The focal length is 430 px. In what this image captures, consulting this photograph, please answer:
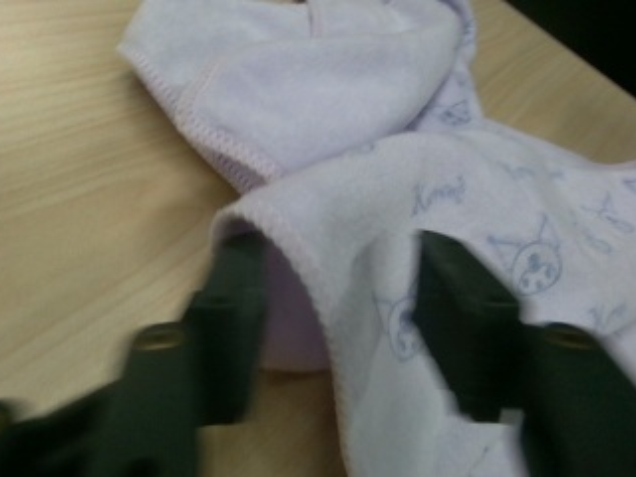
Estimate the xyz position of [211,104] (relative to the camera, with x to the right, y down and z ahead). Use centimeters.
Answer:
(-3.7, -4.6, 14.7)

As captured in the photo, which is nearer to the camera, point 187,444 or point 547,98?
point 187,444

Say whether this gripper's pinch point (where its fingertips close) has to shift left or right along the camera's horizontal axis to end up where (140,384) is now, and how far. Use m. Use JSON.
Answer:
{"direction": "left", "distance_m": 0.029}

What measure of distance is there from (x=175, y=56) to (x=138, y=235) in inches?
3.12

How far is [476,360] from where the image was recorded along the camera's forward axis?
0.239 feet

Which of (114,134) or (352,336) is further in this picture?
(114,134)

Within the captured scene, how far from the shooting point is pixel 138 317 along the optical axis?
128mm

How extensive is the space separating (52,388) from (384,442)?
86mm

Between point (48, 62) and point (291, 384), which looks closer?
point (291, 384)

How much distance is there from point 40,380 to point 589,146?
0.35m

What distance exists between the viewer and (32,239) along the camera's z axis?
12.8 cm

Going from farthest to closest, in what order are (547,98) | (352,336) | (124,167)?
(547,98) → (124,167) → (352,336)

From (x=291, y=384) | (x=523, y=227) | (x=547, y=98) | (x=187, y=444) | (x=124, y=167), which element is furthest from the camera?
(x=547, y=98)

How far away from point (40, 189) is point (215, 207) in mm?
59

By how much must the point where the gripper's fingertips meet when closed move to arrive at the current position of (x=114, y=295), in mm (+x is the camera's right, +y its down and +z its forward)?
(-67, 11, 16)

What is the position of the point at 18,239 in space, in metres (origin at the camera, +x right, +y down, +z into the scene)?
(-0.092, 0.000, 0.127)

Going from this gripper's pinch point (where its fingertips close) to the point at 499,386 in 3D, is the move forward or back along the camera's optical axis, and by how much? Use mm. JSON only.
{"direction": "back", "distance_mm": 39}

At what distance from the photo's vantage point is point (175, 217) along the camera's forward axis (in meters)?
0.15

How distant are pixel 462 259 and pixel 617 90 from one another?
1.415 feet

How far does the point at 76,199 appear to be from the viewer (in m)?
0.14

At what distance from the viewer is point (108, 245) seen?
0.14 meters

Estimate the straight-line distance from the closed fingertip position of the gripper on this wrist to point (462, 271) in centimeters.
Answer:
3.7

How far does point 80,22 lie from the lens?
0.19 metres

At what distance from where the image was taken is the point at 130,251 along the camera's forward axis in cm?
13.8

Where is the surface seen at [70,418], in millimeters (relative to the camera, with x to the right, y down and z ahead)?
(-35, 26, 59)

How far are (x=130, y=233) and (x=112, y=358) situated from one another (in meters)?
0.04

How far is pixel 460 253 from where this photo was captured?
0.09 m
